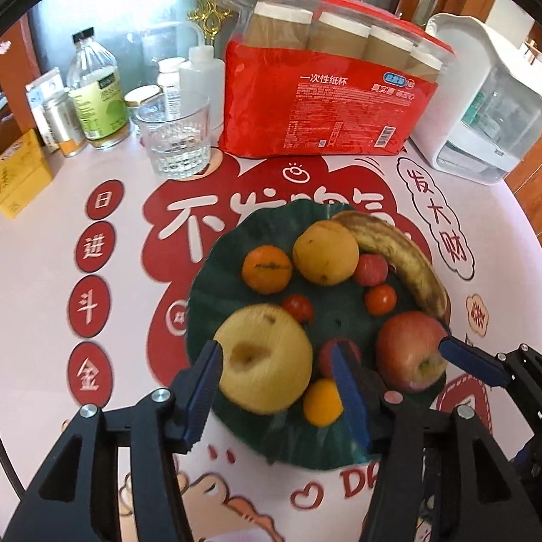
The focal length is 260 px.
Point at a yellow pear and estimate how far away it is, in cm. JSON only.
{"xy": [265, 359], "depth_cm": 14.9}
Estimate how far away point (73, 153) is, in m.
0.275
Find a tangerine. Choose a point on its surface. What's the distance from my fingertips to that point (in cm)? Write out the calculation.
Where the fingertips would meet: at (273, 349), depth ≈ 13.1 cm
Tangerine: at (267, 269), depth ≈ 19.6 cm
Ahead = object depth - fingertip depth = 19.6 - 13.1 = 6.5 cm
Right of the fingertips ≈ -0.5 cm
Down from the fingertips ≈ -4.5 cm
Straight-line distance = √(ahead² + right² + down²) = √(6.5² + (-0.5)² + (-4.5)²) = 7.9 cm
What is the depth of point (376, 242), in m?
0.221
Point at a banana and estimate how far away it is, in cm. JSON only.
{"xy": [400, 259], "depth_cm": 21.5}
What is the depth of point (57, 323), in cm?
18.8
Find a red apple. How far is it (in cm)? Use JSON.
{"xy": [411, 350], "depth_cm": 16.5}
